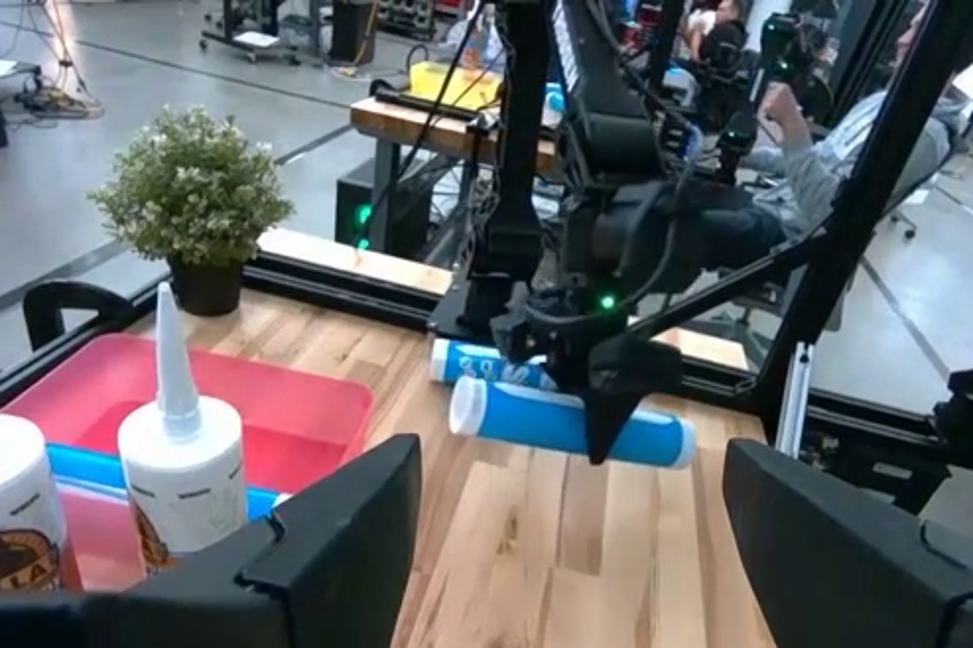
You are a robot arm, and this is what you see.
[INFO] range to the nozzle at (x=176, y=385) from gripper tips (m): 0.218
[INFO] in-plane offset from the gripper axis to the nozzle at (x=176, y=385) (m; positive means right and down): -0.156, 0.044
